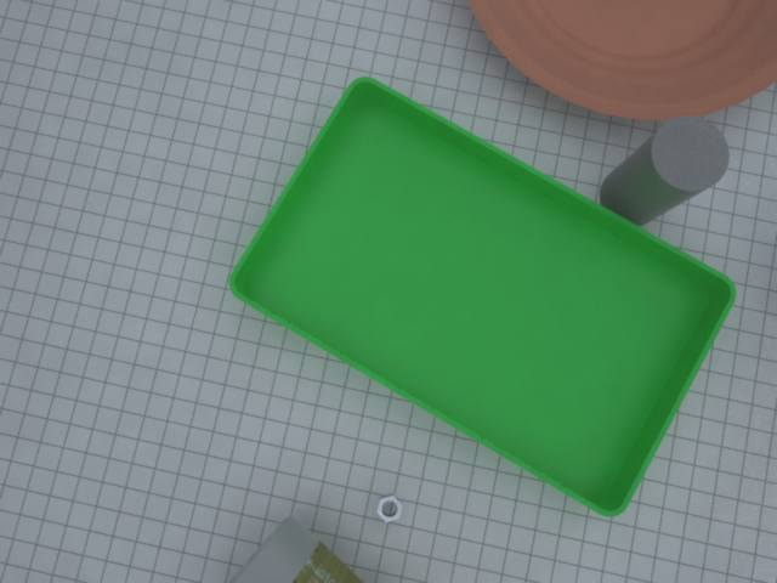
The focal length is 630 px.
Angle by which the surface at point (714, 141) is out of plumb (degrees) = 90
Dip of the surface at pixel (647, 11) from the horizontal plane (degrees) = 0
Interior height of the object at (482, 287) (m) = 0.017
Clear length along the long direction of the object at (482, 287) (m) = 0.179
